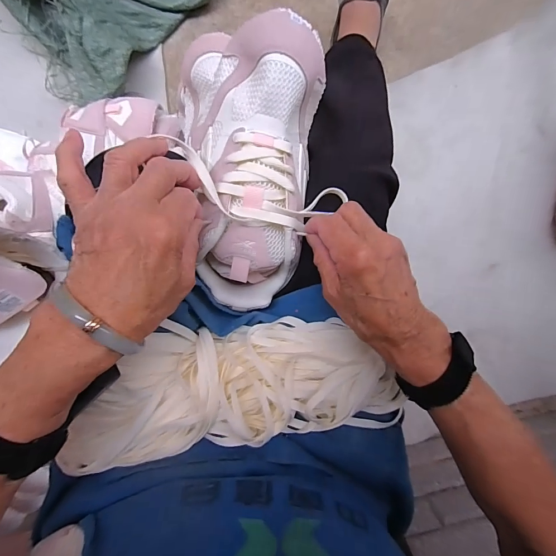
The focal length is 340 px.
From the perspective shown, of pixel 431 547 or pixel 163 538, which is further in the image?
pixel 431 547

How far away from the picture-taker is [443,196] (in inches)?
28.81

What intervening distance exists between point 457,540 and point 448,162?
0.697 meters

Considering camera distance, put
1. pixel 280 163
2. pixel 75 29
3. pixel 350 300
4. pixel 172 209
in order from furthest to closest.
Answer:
pixel 75 29, pixel 280 163, pixel 350 300, pixel 172 209

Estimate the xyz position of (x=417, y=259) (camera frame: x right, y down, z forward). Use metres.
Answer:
(0.313, -0.042, 0.766)

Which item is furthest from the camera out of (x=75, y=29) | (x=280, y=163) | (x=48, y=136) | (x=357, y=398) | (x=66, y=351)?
(x=48, y=136)

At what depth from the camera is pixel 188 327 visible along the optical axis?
32.6cm

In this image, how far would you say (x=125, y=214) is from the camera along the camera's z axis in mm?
201

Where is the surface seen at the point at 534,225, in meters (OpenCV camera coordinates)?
(0.562, -0.116, 0.746)

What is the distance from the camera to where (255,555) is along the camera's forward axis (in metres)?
0.228

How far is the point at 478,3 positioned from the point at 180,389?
2.876ft

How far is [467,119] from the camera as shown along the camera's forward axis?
693 millimetres

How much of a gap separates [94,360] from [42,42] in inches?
25.91

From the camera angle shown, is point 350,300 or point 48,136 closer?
point 350,300

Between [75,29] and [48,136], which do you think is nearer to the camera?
[75,29]

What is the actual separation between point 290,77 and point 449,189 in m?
0.587

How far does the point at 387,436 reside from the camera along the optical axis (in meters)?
0.349

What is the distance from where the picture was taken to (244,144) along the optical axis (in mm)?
271

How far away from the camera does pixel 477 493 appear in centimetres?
27.7

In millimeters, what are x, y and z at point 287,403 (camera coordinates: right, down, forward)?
(8, 114, 309)

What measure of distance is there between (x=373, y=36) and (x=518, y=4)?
362mm

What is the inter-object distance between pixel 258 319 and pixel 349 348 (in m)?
0.091

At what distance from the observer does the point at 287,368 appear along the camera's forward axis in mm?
315
